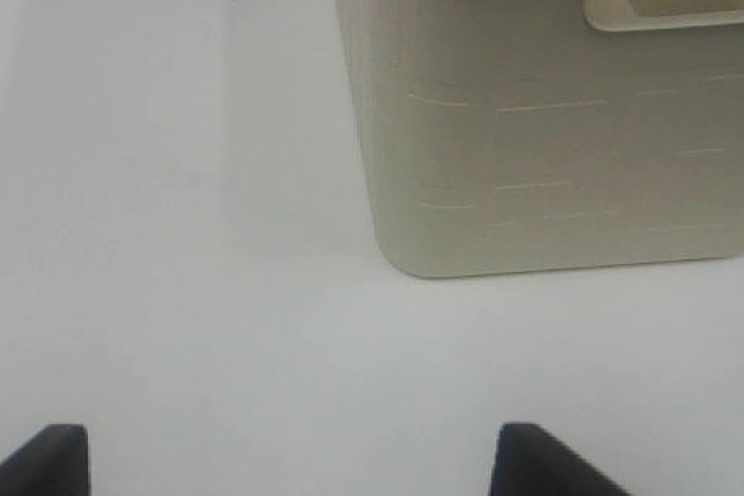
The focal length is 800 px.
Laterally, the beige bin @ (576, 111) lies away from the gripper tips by 0.130 m to the right.
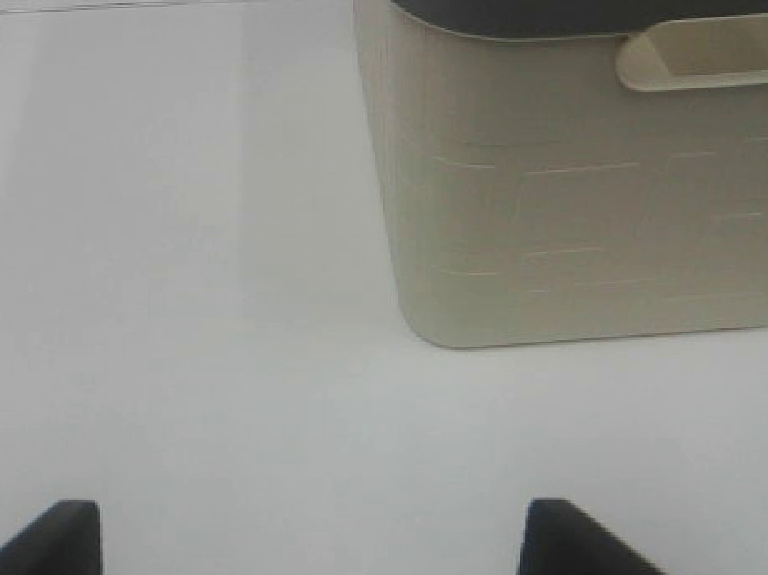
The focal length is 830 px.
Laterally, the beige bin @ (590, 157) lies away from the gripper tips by 0.120 m to the right.
